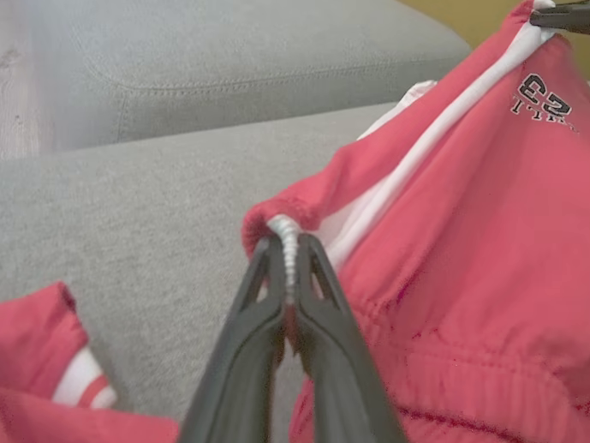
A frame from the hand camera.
The z-distance from the camera to the surface at [130, 276] is 16 cm.
Measured from the camera, the surface at [80, 63] is 43 cm away.
The camera depth at the surface at [475, 261] is 15 cm.
Of the surface at [212, 104] and the surface at [200, 321], the one with the larger depth is the surface at [212, 104].
From the lens, the surface at [420, 23] is about 62 cm away.
The distance between the lens and the surface at [208, 172] is 22 cm.
The real-world distance between the surface at [200, 321] and the surface at [208, 172] is approximately 10 cm.
The vector from the surface at [212, 104] to the surface at [475, 261] has a length of 34 cm.
